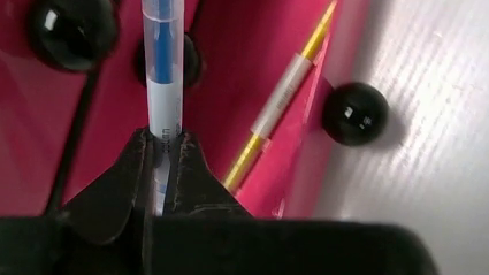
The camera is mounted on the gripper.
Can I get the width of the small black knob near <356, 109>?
About 29 mm.
